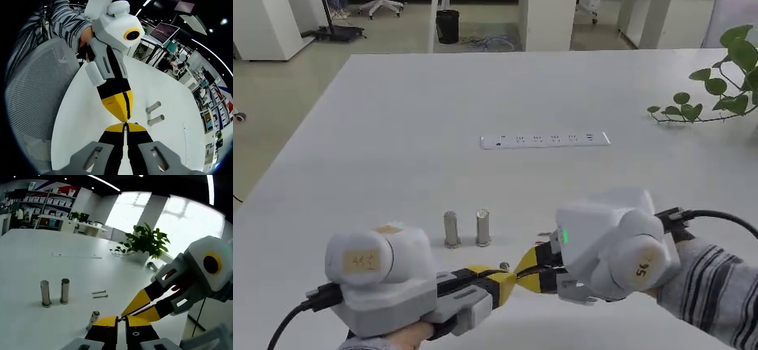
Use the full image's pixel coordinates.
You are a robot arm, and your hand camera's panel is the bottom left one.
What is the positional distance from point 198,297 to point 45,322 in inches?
11.14

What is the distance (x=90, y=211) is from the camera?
4987 millimetres

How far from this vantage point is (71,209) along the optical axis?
421.1 centimetres

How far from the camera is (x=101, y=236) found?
130.84 inches

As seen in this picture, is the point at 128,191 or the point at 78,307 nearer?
the point at 78,307

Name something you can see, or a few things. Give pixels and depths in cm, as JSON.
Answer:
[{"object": "thin cotter pin", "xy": [100, 297], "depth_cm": 28.5}]

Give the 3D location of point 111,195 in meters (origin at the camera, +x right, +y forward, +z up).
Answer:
(-0.283, 4.342, 3.583)

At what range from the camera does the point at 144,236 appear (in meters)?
0.823

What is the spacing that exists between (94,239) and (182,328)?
110.4cm

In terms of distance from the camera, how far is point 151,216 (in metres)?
2.618

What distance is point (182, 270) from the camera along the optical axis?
0.400 ft

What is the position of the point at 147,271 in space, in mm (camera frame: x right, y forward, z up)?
(245, 753, -65)

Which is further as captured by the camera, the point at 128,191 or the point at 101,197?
the point at 101,197

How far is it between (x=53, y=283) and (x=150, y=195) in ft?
12.645

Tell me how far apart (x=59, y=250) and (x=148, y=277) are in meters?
0.568

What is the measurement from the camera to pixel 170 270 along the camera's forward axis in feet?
0.421

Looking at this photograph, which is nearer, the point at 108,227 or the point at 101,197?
the point at 108,227

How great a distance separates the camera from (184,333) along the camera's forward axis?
0.991 m
